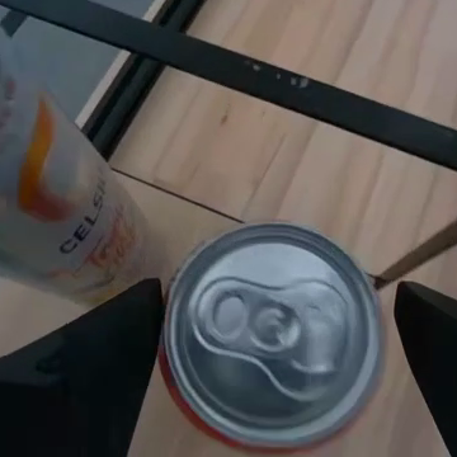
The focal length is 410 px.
**Question:** Viewed upside down, would the red aluminium drink can located at [271, 354] look higher in the photo than the white can located at [14, 202]?
**Answer:** yes

**Question:** If you slide a card upward over the picture from the bottom, which of the red aluminium drink can located at [271, 354] or the white can located at [14, 202] disappears later?
**Answer:** the white can

**Question:** If the aim is to nudge the white can located at [14, 202] so it ends up nearer the red aluminium drink can located at [271, 354], should the gripper contact the white can located at [14, 202] on its right or left side from the camera's perspective?
**Answer:** left

**Question:** Which side of the image is free of the white can located at [14, 202], left or right?
**Answer:** right

